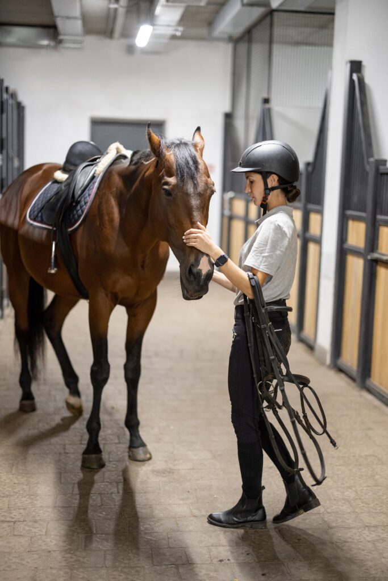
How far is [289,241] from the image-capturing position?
221 centimetres

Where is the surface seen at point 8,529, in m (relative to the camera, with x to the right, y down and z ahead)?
(-0.69, 0.89, 2.44)

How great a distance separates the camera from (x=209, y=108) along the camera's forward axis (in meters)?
9.78

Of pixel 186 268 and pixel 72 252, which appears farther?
pixel 72 252

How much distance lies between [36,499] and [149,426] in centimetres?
100

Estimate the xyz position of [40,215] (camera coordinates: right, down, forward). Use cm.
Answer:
(-82, -40, 352)

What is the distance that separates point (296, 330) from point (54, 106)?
5542 millimetres

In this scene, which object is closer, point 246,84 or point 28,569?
point 28,569

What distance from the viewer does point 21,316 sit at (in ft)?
12.6

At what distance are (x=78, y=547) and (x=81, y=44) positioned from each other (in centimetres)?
776

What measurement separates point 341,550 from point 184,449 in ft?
3.65

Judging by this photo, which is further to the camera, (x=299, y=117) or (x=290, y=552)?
(x=299, y=117)

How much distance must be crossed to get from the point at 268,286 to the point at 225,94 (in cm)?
806

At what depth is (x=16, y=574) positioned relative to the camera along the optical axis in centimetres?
213

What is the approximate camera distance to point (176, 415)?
3.83 m

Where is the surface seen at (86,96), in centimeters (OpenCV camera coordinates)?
(-156, -282, 948)

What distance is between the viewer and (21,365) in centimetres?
384

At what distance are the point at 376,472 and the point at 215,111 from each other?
7.62 m

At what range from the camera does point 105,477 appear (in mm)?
2951

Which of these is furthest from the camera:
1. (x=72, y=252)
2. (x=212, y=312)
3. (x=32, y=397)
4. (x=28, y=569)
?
(x=212, y=312)

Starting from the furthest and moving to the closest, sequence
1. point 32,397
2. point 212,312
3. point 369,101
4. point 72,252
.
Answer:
point 212,312, point 369,101, point 32,397, point 72,252

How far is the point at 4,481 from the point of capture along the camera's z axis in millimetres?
2871

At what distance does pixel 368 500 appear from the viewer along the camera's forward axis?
279cm
